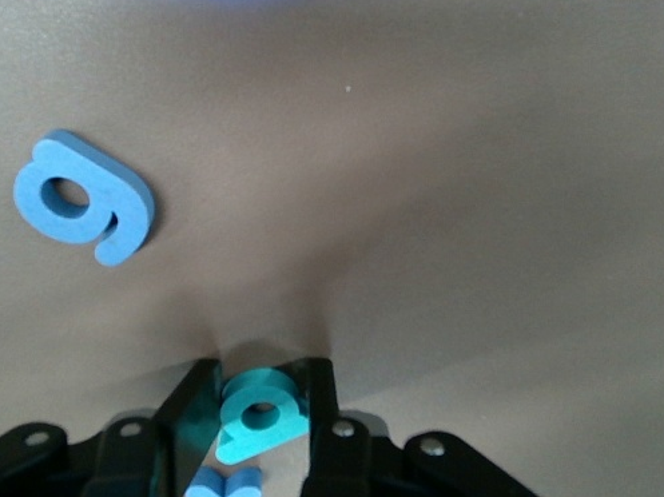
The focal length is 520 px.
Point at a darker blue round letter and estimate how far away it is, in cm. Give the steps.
Pixel: (82, 206)
Edges: (26, 164), (145, 236)
Size in the image = √((145 - 26)² + (236 - 164)²) = 139 px
Physical size ≈ 3.2 cm
Distance = focal length · physical size / size in the image = 520 · 3.2 / 139 = 12.0 cm
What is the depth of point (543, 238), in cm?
14.6
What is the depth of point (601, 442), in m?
0.179
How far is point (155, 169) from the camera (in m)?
0.132
